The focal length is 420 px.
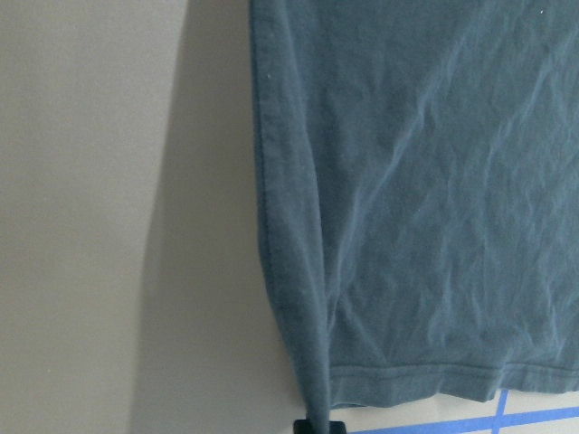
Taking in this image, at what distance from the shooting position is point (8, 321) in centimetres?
14.6

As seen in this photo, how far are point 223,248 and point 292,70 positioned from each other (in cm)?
8.4

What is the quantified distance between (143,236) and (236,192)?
0.043 m

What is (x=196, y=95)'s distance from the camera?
171 mm

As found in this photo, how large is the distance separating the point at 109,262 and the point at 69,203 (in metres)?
0.026

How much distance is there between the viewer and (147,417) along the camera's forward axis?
0.576ft

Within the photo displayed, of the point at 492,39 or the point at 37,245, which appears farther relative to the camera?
the point at 492,39

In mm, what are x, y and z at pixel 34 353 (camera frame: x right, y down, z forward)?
(-92, 49, 151)

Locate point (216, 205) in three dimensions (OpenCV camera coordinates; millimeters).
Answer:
(-31, -6, 181)

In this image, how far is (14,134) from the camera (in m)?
0.141

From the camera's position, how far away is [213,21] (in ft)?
0.562

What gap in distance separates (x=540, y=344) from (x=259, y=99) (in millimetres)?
293

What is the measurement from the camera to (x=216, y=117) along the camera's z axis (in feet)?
0.579

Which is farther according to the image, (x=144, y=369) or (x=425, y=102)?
(x=425, y=102)

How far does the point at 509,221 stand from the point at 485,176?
43 mm

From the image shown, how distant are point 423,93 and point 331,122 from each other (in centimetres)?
6.6

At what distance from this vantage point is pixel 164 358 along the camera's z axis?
17.6 centimetres

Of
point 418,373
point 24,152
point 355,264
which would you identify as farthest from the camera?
point 418,373

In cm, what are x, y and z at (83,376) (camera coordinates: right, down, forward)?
(-7.9, 6.0, 16.1)

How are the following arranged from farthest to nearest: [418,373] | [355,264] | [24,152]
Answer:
[418,373]
[355,264]
[24,152]

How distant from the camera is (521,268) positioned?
304 millimetres

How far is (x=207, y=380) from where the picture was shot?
188 millimetres

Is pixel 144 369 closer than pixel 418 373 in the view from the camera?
Yes
